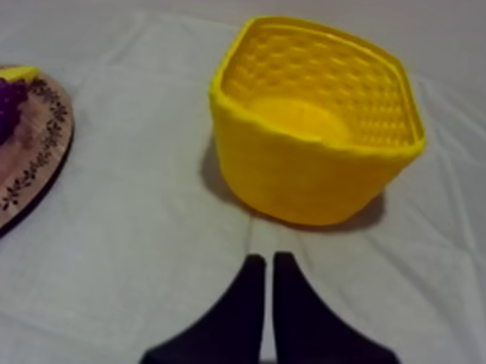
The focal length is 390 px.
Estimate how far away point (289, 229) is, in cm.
34.4
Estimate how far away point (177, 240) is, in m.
0.309
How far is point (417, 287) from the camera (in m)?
0.330
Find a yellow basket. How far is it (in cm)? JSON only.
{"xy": [338, 118], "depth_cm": 47.5}
